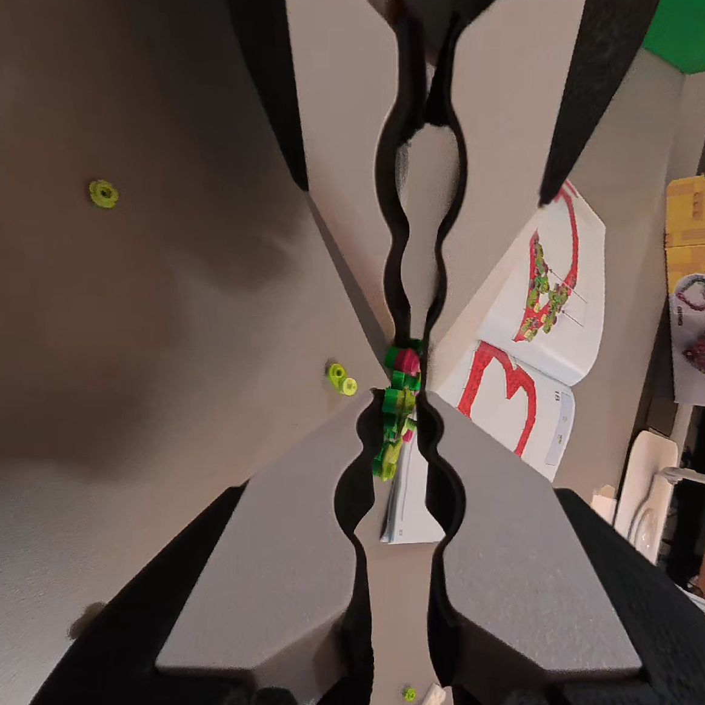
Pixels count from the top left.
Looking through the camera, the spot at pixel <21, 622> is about 0.152 m away.
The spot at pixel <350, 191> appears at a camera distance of 0.134 m.
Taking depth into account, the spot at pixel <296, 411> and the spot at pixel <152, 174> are 0.098 m apart.
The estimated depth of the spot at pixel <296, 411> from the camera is 0.214 m.
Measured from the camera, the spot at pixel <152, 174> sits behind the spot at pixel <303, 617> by 0.113 m.
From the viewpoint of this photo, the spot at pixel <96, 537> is 0.166 m away.
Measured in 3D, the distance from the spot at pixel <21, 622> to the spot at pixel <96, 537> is 0.032 m.
